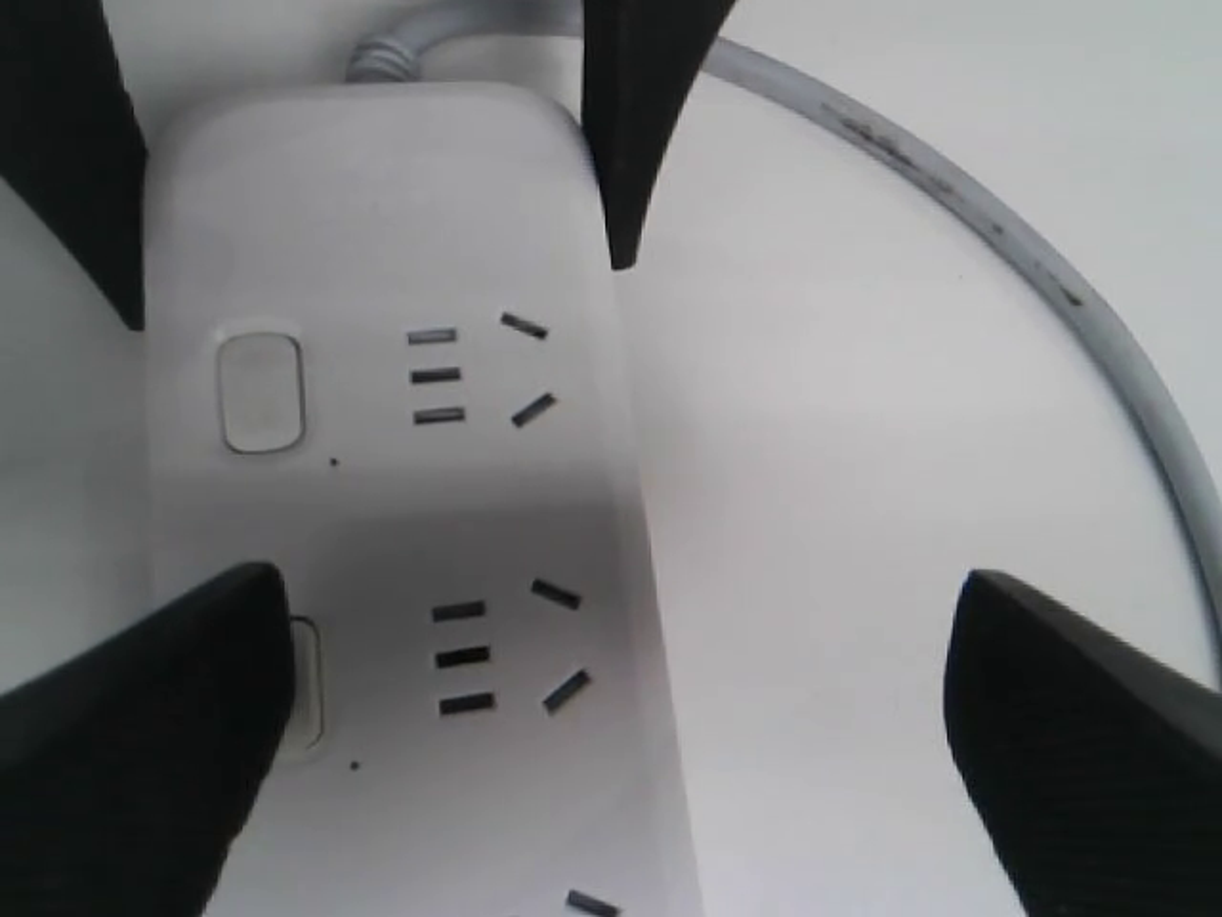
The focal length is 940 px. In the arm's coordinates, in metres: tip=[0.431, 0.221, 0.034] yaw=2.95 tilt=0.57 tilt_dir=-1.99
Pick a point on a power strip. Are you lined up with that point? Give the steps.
Power strip: pixel (388, 392)
Where the gripper would land: (600, 674)
Error right in the image ≈ -0.032 m
Error up in the image ≈ 0.040 m
Image right, in the arm's axes = (cos(yaw), sin(yaw)) = (cos(2.95), sin(2.95)) = (-0.982, 0.190)
Image up, in the arm's axes = (-sin(yaw), cos(yaw)) = (-0.190, -0.982)
Move = error right × image right + error up × image up = -0.032 × (-0.982, 0.190) + 0.040 × (-0.190, -0.982) = (0.024, -0.045) m
Target = tip + move = (0.431, 0.221) + (0.024, -0.045) = (0.455, 0.176) m
Distance to move = √(0.024² + (-0.045)²) = 0.051 m
Lined up (within 0.02 m)? 0.051 ≥ 0.02, so no
